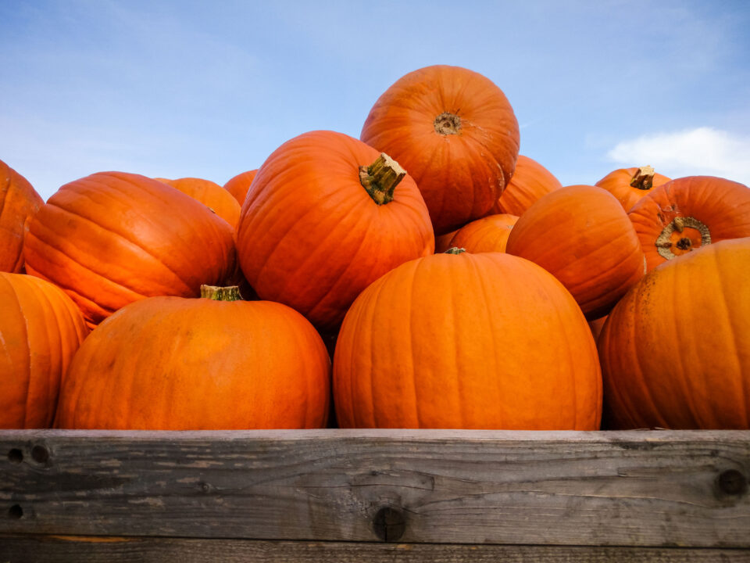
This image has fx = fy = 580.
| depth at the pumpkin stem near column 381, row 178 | 72 cm. |
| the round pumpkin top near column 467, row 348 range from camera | 54 cm. |
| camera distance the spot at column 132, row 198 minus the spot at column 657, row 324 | 17 cm. |
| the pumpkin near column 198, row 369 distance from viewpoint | 57 cm. |
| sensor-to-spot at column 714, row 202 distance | 80 cm. |
